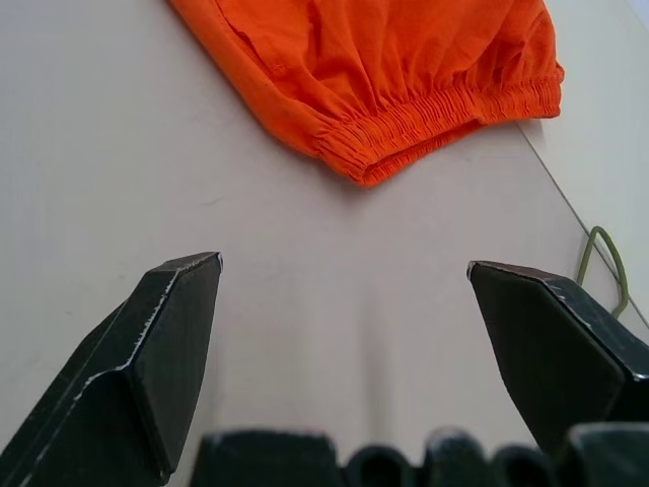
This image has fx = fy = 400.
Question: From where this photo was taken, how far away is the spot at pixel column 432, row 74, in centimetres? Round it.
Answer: 22 centimetres or so.

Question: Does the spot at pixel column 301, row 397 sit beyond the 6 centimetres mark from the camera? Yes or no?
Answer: Yes.

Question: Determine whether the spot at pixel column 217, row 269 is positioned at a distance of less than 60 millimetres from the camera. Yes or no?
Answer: No.

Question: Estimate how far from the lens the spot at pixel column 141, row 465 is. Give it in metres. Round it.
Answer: The spot at pixel column 141, row 465 sits about 0.06 metres away.

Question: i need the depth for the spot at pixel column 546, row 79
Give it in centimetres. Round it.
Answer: I'd say 26 centimetres.

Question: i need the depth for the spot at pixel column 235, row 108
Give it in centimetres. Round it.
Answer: Approximately 19 centimetres.

